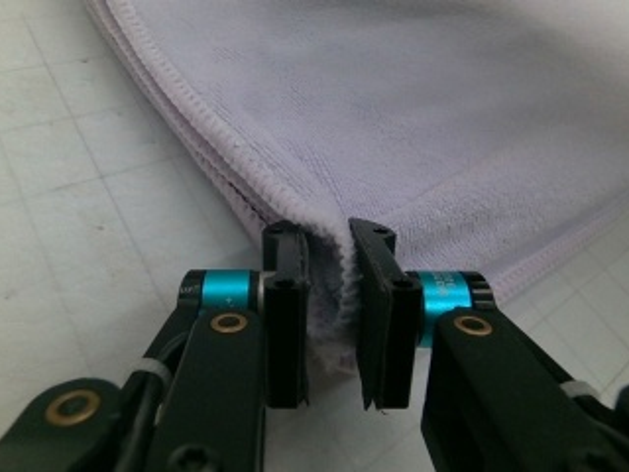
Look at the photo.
In this picture, how far from the camera is the spot at pixel (x=63, y=236)? Roughly is fine.
Answer:
about 102 mm
If I'm looking through this camera, how far away is the spot at pixel (x=93, y=56)? Roughly is fine.
Answer:
about 137 mm
What's the camera depth reading for the spot at pixel (x=183, y=59)? Roughly is fine.
Answer:
about 137 mm
Please determine how far apart the spot at pixel (x=183, y=59) and the spot at pixel (x=295, y=217) are. Roughly is fine.
Answer:
about 79 mm
how far away is the spot at pixel (x=93, y=56) from the spot at pixel (x=63, y=236)
Roughly is fine.
Answer:
about 71 mm
does the spot at pixel (x=287, y=144) sit further than 64 mm away from the lens
Answer yes or no.
Answer:
yes
